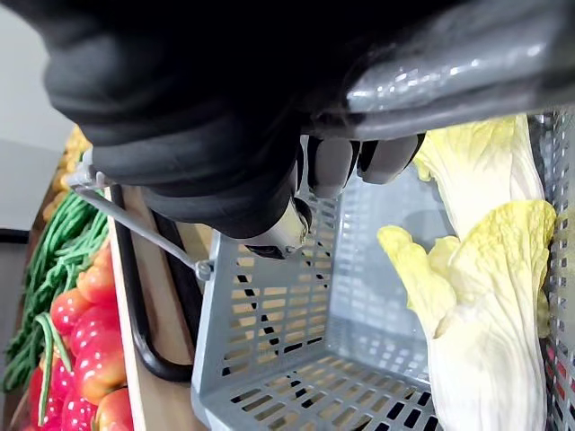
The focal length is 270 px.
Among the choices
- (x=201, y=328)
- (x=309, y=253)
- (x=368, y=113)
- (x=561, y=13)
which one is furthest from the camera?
(x=309, y=253)

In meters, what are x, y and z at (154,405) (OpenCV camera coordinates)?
(-0.119, 0.173, 0.262)

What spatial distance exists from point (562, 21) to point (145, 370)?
35.5cm

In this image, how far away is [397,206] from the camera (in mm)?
350

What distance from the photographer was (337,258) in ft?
1.291

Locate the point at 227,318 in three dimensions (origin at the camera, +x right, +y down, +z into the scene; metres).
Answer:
(-0.051, 0.093, 0.273)

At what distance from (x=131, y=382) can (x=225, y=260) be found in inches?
6.05

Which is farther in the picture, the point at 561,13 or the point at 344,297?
the point at 344,297

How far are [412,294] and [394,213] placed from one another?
0.448ft

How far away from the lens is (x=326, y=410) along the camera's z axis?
0.801 feet

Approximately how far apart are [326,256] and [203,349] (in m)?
0.203

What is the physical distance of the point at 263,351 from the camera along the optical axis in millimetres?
300

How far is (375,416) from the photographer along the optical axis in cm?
24.2

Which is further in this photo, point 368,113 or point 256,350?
point 256,350

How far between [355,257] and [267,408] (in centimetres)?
21.2

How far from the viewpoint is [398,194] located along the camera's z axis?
0.353 m

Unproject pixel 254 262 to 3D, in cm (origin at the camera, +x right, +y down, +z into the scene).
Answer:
(-2.6, 4.1, 29.8)

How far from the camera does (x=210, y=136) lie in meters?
0.053

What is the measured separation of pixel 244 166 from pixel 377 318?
332mm

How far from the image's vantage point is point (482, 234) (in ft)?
0.659

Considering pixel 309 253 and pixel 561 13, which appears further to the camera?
pixel 309 253

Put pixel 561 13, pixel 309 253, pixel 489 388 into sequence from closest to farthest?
1. pixel 561 13
2. pixel 489 388
3. pixel 309 253

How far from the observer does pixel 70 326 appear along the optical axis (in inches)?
15.76
